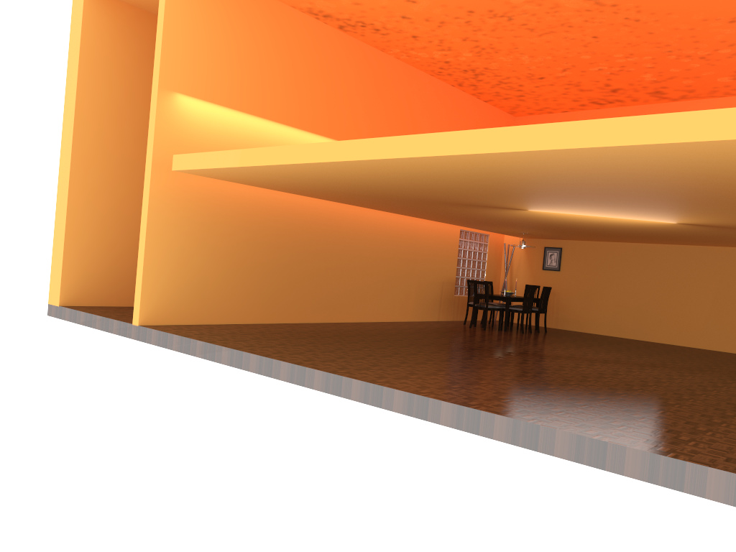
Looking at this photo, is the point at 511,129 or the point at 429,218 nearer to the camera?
the point at 511,129

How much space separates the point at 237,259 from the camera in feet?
26.4

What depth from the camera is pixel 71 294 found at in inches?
335

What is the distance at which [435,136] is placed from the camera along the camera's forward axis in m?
4.57

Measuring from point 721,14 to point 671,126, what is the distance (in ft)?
17.0

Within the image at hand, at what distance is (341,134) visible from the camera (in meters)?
9.27

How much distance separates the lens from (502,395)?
15.8ft

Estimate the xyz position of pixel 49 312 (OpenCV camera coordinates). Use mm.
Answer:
(-4282, 489, 8581)

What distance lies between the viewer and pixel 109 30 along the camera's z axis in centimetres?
863

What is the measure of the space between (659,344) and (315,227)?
617 cm

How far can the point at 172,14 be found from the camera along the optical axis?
7109mm

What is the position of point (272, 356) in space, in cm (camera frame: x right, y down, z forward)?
(-85, 73, 572)

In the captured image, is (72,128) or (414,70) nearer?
(72,128)

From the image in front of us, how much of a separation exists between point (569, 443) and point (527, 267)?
9.21 meters

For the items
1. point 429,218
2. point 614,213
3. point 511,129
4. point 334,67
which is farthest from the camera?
point 429,218

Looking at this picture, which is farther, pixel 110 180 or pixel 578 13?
pixel 110 180

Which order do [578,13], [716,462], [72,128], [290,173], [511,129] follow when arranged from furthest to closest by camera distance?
[72,128] > [578,13] > [290,173] > [511,129] > [716,462]

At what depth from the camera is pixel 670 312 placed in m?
11.0

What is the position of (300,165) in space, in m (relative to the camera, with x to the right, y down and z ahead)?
(-0.60, -0.97, 5.61)

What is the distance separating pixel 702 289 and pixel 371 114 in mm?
6226

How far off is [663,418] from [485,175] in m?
2.27

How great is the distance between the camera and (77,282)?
8.56 metres

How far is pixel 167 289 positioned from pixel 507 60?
610 centimetres
